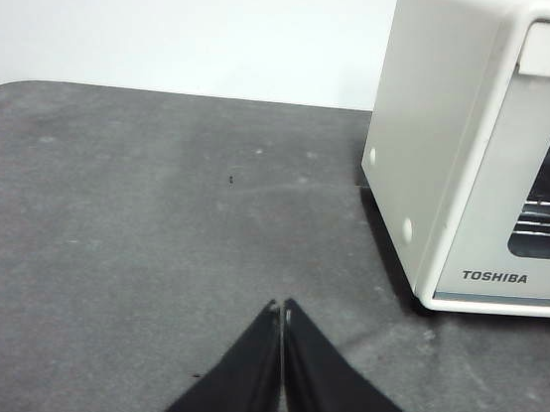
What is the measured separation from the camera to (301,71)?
2.249ft

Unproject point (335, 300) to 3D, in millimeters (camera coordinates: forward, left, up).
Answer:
(323, -43, -68)

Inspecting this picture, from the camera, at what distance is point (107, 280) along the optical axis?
319 millimetres

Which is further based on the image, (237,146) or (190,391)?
(237,146)

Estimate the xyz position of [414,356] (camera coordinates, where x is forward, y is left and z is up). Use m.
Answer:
(0.284, -0.088, -0.095)

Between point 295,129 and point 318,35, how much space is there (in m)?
0.155

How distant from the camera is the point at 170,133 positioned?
558 mm

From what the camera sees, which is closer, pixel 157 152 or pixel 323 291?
pixel 323 291

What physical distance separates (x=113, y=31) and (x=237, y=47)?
177 mm

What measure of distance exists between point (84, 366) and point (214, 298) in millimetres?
91

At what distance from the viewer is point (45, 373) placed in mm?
251

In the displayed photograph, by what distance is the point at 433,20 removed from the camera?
11.44 inches

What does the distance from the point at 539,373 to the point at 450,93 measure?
0.604 feet

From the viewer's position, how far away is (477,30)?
0.753 feet

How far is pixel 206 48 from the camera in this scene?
66.6 cm

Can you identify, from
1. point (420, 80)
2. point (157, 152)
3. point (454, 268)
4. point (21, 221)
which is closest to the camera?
point (454, 268)

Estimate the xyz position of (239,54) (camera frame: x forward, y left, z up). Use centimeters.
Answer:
(67.1, 5.2, 22.6)

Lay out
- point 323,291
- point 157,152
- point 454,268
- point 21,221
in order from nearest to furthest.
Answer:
1. point 454,268
2. point 323,291
3. point 21,221
4. point 157,152

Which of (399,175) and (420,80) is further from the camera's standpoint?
(399,175)

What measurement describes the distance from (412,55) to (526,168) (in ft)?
0.434

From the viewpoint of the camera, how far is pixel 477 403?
0.847 feet

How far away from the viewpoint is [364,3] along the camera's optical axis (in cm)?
63.4

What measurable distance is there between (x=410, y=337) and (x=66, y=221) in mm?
283
